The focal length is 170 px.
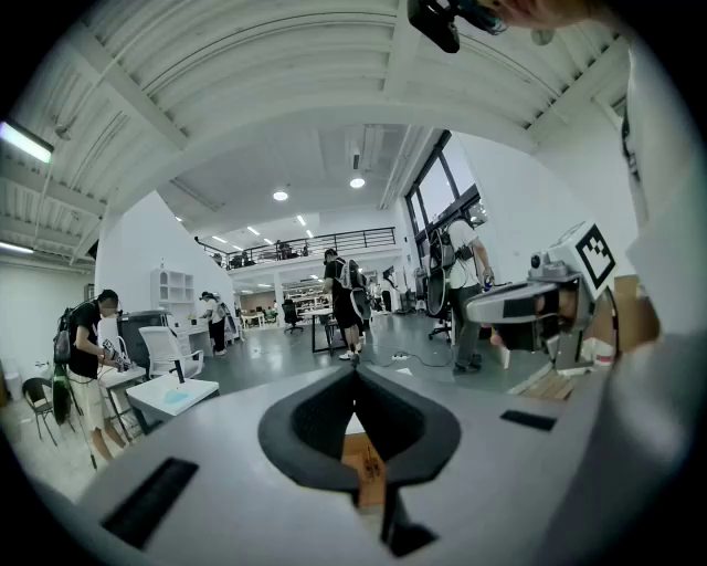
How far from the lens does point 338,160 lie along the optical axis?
5.33 meters

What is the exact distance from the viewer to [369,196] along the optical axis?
715.2 cm

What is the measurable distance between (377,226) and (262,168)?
5.18 metres

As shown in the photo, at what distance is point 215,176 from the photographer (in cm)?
440.2

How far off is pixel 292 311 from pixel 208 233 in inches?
271.77

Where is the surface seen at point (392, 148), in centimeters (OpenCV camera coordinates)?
(137.8, -460.8, 476.4)

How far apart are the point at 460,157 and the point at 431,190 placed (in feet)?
5.25

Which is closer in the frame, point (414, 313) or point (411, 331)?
point (411, 331)

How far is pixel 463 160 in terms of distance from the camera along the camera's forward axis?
291.1cm

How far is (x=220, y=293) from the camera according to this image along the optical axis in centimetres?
430.5

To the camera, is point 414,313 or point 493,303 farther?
point 414,313

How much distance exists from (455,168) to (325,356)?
5116mm

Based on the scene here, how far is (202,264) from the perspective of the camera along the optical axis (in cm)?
360.4

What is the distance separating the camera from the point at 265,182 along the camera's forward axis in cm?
561.6

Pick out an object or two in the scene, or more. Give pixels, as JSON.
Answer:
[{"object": "wooden cabinet", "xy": [361, 463]}]

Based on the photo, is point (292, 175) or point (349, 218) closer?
point (292, 175)

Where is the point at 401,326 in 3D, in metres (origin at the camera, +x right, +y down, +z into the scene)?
(1.279, 1.165, 4.195)

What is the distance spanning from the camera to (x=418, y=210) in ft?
18.77
